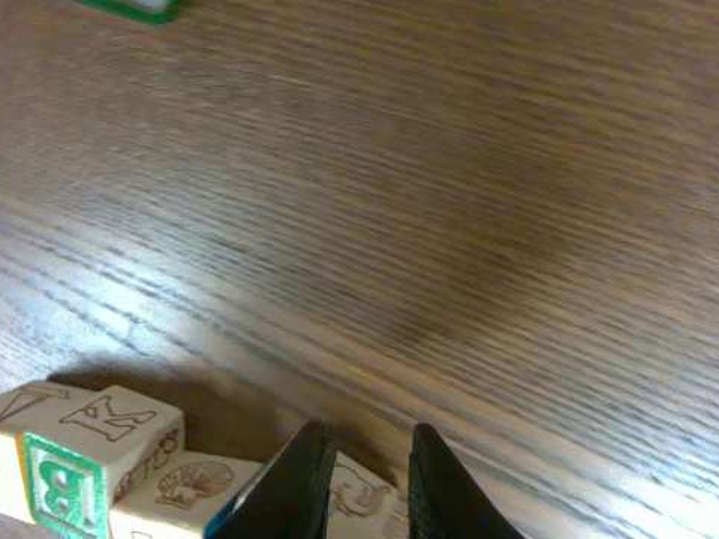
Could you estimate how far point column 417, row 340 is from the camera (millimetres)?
117 millimetres
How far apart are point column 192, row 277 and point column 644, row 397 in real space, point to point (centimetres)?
11.6 centimetres
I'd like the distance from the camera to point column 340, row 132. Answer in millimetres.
113 millimetres
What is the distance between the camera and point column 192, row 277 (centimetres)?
13.8 centimetres
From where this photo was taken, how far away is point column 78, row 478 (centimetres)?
12.9 centimetres
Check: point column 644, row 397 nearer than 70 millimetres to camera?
no
